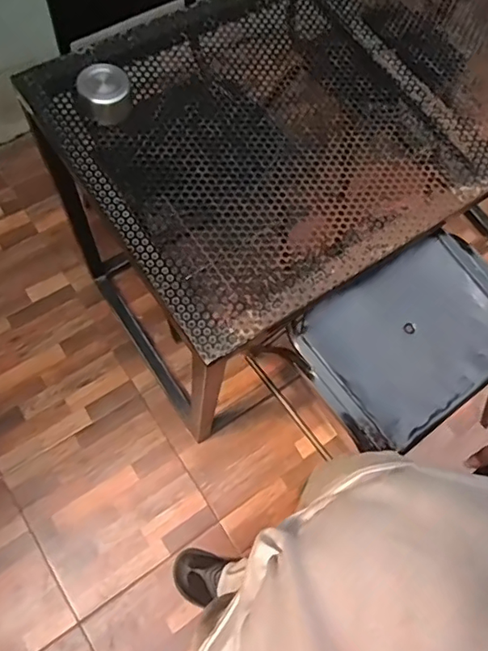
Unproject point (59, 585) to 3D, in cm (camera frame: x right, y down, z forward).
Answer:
(-43.3, 61.1, 121.9)

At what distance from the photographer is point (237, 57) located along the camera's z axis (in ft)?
3.010

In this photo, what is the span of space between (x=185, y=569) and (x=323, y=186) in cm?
92.6

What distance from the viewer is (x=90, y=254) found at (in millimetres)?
1419

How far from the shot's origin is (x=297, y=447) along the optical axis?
1.405m

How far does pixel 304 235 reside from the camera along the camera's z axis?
0.797 metres

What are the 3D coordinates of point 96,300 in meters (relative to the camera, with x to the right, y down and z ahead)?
(-0.423, -0.073, 1.492)

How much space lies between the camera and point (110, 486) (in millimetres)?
1296

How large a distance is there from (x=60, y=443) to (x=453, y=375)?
3.143ft

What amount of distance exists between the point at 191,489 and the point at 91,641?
1.294ft

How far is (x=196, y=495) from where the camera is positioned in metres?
1.316

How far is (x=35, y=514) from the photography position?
1258mm

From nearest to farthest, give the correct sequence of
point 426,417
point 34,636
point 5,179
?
point 426,417, point 34,636, point 5,179

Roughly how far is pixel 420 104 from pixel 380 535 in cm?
80.1

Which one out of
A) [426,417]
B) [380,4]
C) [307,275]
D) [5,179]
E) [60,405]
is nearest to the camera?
[307,275]

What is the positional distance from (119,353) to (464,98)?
1025mm

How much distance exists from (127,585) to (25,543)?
263 mm

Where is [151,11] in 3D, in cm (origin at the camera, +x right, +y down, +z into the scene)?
(-19.4, -65.7, 108.8)

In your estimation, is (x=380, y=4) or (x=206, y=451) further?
(x=206, y=451)

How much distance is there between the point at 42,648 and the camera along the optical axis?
3.863ft

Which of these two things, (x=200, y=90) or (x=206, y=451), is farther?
(x=206, y=451)

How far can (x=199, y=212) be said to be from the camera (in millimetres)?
797

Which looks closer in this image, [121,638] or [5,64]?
[121,638]
